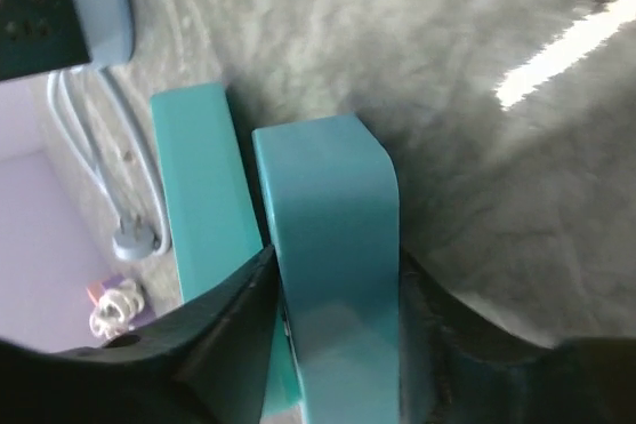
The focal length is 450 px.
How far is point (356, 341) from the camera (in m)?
0.131
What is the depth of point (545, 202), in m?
0.107
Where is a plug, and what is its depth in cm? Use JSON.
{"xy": [134, 238], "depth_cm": 40.9}
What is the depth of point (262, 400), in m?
0.124
